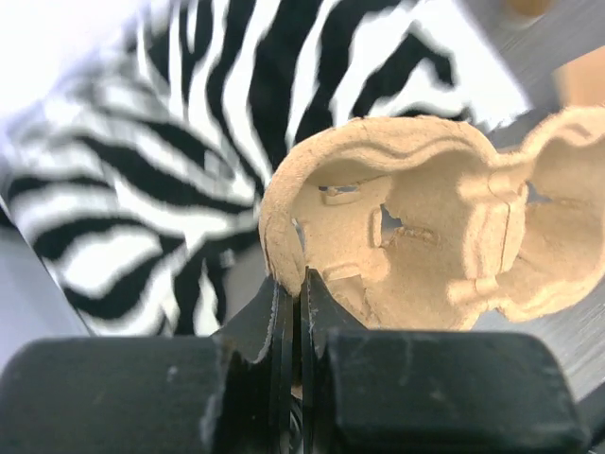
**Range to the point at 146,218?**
44.4 cm or so.

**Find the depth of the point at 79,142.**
It's 47.6 cm away.

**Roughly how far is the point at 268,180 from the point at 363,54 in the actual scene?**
They're about 19.5 cm apart.

